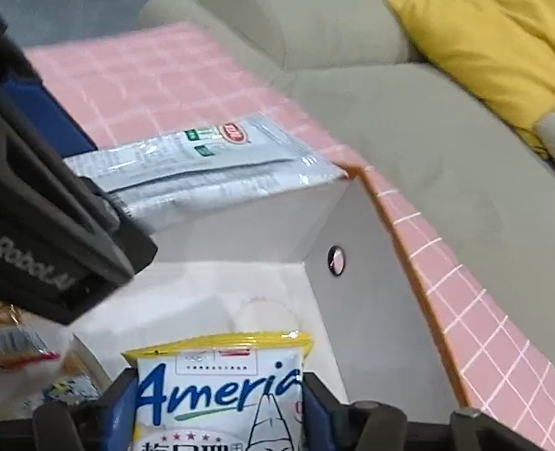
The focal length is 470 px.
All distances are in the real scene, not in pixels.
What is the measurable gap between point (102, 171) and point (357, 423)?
0.12m

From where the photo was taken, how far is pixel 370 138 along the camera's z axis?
1.949ft

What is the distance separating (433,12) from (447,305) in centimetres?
63.6

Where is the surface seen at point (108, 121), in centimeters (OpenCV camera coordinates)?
(-16.4, -10.5, 43.3)

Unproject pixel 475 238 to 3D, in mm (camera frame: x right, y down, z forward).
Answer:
(238, 11, 526)

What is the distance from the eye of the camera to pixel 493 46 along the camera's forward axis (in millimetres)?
767

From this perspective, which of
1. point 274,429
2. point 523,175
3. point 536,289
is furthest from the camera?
point 523,175

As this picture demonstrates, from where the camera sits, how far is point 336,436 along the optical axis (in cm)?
9.8

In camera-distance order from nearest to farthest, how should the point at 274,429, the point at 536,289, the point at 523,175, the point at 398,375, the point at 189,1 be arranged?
the point at 274,429, the point at 398,375, the point at 536,289, the point at 523,175, the point at 189,1

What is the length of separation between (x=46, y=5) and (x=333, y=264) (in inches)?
60.78

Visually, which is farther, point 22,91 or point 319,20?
point 319,20

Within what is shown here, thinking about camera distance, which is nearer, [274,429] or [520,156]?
[274,429]

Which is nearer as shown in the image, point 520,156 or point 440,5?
point 520,156

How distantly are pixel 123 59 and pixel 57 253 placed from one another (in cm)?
51.8

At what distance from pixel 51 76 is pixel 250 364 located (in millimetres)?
451

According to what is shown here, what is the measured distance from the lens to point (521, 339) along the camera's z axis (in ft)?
1.46

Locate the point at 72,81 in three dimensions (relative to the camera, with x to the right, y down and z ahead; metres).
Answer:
(-0.217, -0.163, 0.460)

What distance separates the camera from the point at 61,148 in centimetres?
16.0

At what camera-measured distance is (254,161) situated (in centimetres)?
17.6

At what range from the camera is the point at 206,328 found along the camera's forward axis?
32.7cm

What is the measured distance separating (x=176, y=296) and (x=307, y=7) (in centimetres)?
57.4

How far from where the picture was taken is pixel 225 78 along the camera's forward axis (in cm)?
55.6

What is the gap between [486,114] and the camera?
0.76 meters
